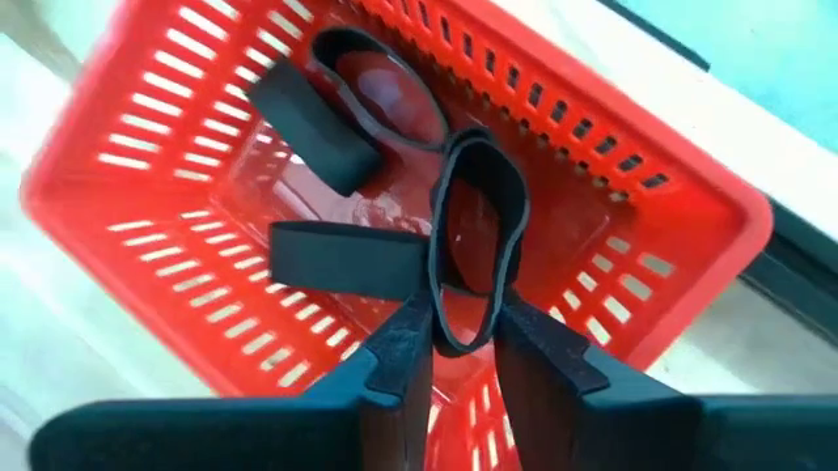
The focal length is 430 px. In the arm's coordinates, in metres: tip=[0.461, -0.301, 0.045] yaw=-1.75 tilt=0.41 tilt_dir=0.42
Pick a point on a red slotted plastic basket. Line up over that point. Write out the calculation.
Red slotted plastic basket: pixel (616, 236)
Spot straight below the gripper: (480, 290)
Gap right in the picture ≈ 0.040 m
Gap up in the picture ≈ 0.018 m
Picture right, in the arm's axes = (cos(yaw), sin(yaw)) = (cos(-1.75), sin(-1.75)) = (-0.178, -0.984)
Picture up, in the arm's axes = (-sin(yaw), cos(yaw)) = (0.984, -0.178)
Move = gap right × picture right + gap up × picture up = 0.040 × (-0.178, -0.984) + 0.018 × (0.984, -0.178) = (0.011, -0.043) m
Target = tip + move = (0.461, -0.301) + (0.011, -0.043) = (0.472, -0.344) m
Length of the move = √(0.011² + (-0.043)²) = 0.044 m
Lined up already (within 0.02 m)? 0.044 ≥ 0.02, so no
